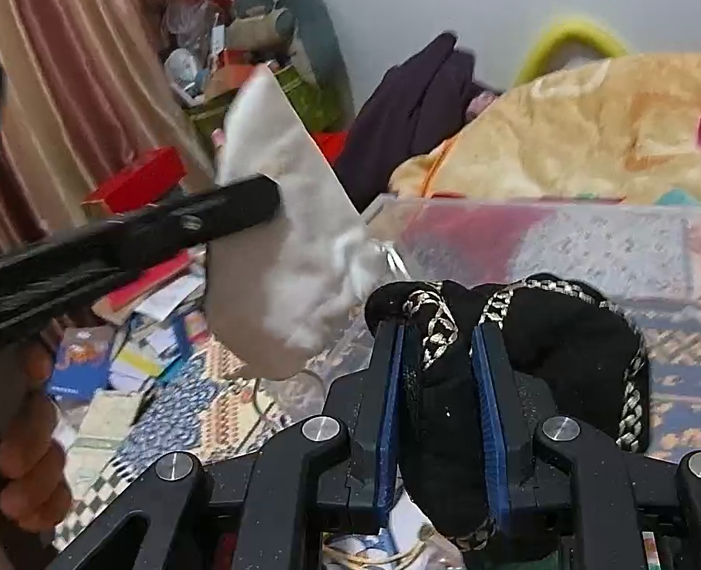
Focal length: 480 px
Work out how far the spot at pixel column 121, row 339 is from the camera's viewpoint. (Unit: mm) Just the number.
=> 970
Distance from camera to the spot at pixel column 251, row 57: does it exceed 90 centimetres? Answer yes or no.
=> Yes.
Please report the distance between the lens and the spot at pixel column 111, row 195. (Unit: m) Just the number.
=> 1.08
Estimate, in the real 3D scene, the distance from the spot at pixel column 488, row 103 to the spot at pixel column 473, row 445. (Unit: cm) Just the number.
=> 95
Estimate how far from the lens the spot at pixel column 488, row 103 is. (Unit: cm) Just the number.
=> 92
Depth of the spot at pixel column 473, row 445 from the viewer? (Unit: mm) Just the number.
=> 103
